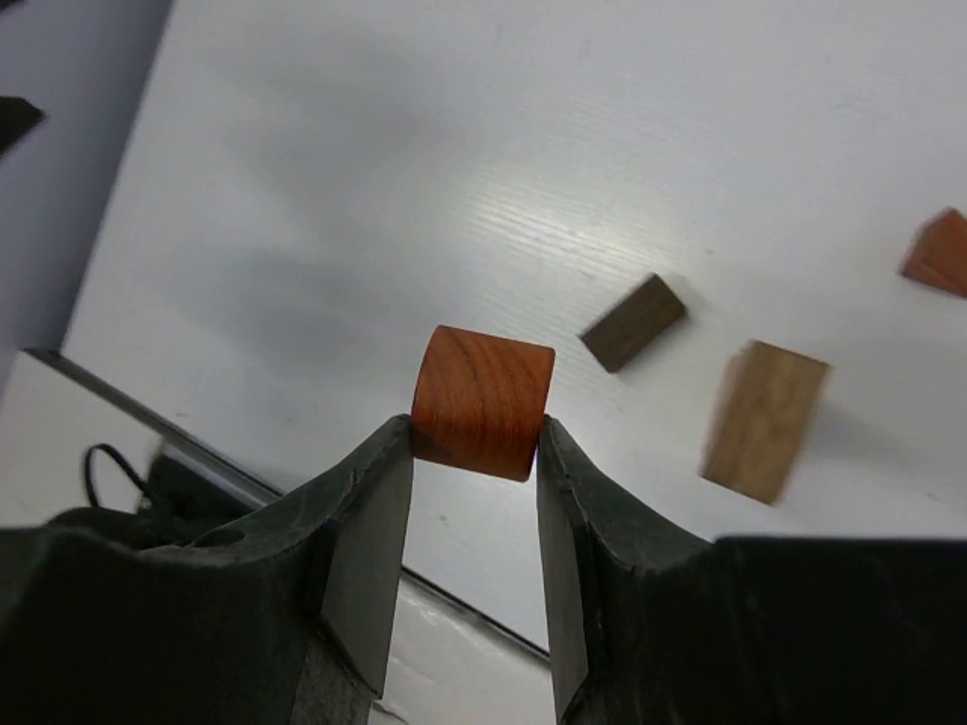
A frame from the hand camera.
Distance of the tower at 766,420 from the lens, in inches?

Maybe 9.1 in.

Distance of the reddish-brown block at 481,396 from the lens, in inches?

Maybe 5.7 in.

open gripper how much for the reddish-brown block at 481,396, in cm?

3.2 cm, roughly.

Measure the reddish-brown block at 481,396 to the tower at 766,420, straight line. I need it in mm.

About 140 mm.

